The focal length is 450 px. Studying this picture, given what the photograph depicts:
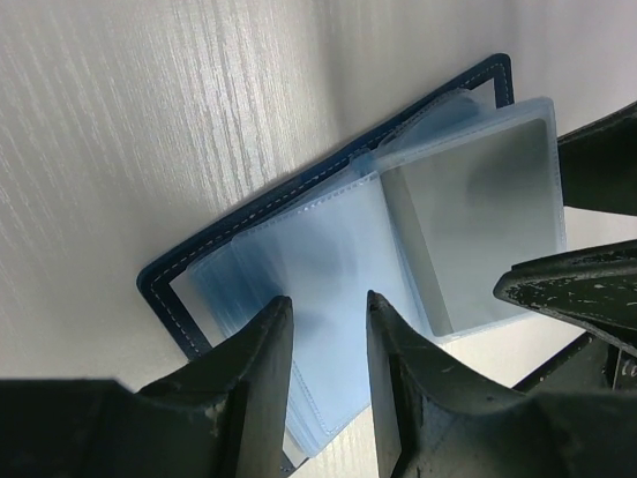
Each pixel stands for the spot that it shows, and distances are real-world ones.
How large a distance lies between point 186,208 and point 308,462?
12.8 centimetres

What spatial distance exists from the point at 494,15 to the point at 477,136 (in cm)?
5.4

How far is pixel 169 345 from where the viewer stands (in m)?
0.139

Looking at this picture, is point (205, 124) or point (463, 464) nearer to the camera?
point (463, 464)

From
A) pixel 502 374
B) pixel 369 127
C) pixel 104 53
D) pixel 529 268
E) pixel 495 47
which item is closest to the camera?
pixel 104 53

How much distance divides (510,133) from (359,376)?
0.107 meters

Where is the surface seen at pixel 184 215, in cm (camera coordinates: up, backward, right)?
(0.7, -12.9, -3.8)

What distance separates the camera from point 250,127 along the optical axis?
0.131 metres

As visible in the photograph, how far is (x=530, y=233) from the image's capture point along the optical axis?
16.9 centimetres

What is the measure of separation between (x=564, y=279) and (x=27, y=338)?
0.145m

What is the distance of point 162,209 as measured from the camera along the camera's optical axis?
0.409 ft

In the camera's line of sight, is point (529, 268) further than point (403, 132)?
No

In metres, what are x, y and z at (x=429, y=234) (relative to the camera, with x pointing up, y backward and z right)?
(0.001, -0.168, 0.042)

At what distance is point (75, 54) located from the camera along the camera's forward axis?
103 millimetres

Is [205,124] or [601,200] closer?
[205,124]

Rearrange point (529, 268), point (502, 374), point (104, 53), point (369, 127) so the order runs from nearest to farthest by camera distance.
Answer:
1. point (104, 53)
2. point (529, 268)
3. point (369, 127)
4. point (502, 374)

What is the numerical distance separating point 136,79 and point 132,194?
0.029 metres

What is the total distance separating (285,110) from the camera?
0.443 ft

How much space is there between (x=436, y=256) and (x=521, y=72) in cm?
8.6

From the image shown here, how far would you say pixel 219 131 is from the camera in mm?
126

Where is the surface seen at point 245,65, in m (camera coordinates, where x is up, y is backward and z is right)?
(0.048, -0.124, -0.020)

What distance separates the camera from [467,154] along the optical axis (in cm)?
15.3

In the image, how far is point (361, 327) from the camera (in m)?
0.173
